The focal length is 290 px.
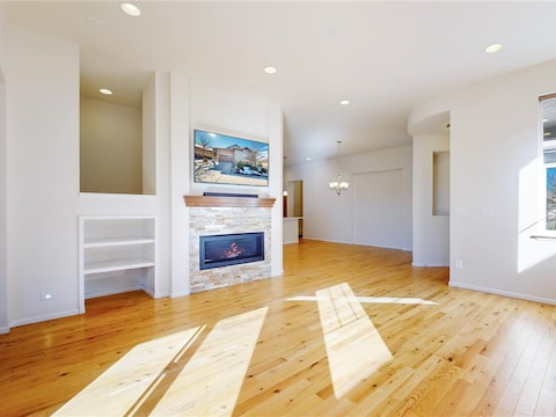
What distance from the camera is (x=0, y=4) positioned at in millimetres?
2885

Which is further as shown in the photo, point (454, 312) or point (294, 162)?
point (294, 162)

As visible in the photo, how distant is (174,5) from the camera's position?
9.05ft

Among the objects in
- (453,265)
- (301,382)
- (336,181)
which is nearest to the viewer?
(301,382)

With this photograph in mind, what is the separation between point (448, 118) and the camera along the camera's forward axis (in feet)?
15.5

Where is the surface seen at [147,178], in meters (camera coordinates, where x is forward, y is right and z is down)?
(4.48, -1.91, -0.44)

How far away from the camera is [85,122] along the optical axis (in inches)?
210

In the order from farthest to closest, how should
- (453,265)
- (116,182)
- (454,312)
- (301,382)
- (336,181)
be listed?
1. (336,181)
2. (116,182)
3. (453,265)
4. (454,312)
5. (301,382)

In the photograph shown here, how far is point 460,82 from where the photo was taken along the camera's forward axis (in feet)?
13.2

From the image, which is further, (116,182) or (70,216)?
(116,182)

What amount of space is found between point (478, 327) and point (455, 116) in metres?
3.14

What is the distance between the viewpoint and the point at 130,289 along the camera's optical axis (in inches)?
179

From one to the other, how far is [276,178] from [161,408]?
3.90m

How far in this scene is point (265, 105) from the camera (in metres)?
5.12

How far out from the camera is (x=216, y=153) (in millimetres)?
4524

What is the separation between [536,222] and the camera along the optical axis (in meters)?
3.45

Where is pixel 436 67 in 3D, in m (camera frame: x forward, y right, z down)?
(3.63, 2.11, -1.87)

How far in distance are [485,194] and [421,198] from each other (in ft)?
6.72

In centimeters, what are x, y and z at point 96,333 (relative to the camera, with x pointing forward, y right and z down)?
(301, -176, 122)

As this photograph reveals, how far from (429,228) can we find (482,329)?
3513 millimetres

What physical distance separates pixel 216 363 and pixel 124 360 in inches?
29.5

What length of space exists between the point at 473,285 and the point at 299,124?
4550 millimetres

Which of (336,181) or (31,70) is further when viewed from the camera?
(336,181)
